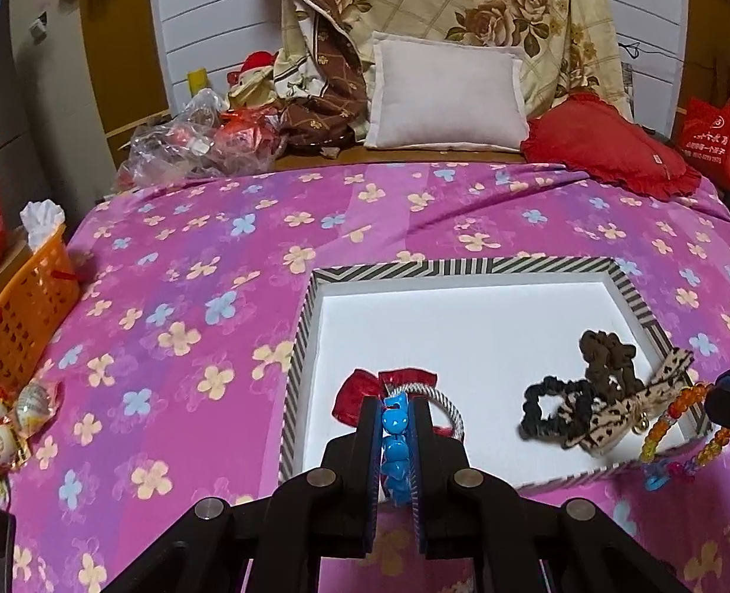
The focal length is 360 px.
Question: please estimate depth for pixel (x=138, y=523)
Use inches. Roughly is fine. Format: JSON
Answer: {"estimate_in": 8}

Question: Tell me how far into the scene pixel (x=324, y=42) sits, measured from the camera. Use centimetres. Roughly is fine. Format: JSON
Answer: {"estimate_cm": 73}

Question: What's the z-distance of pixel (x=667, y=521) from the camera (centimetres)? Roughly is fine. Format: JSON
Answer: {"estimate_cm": 15}

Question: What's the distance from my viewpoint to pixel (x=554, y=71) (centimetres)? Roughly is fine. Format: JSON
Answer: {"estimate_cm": 74}

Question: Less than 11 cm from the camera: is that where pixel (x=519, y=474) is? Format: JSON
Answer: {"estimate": false}

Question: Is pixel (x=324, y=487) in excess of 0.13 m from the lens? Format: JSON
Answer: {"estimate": false}

